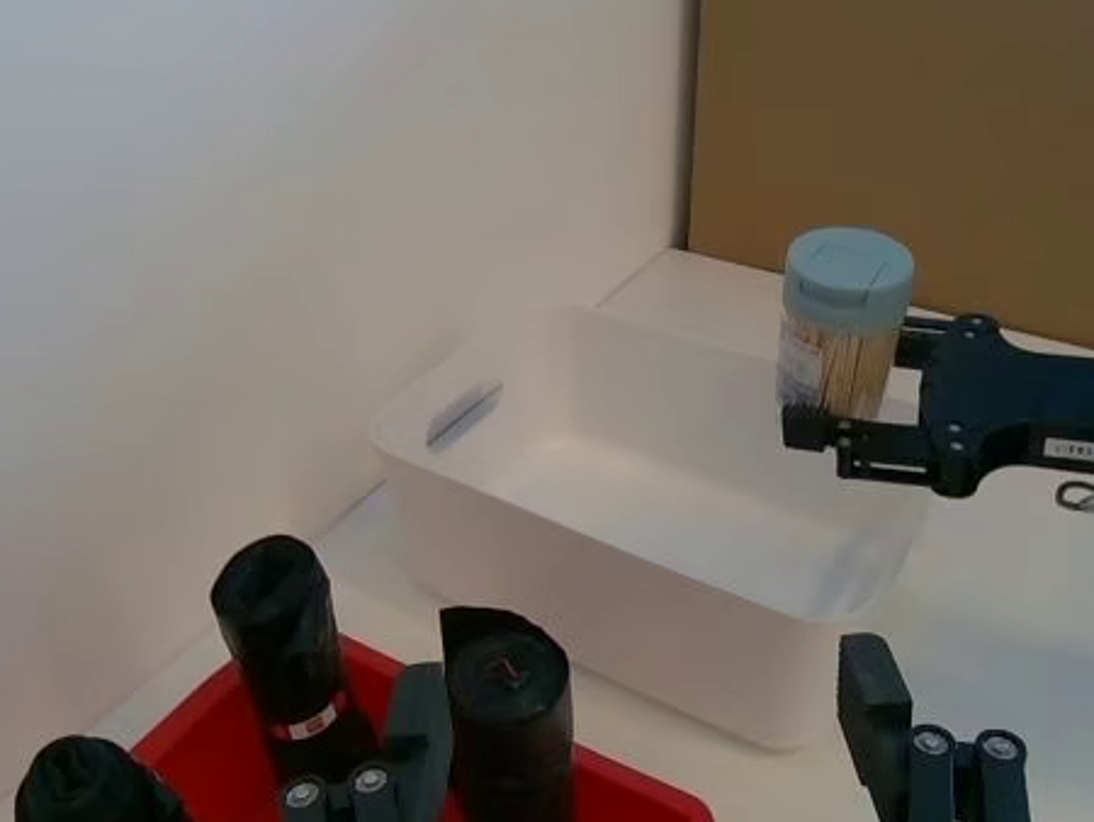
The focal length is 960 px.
Looking at the matt pale blue plastic lid, how wide is it (m)? Format: JSON
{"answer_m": 0.048}
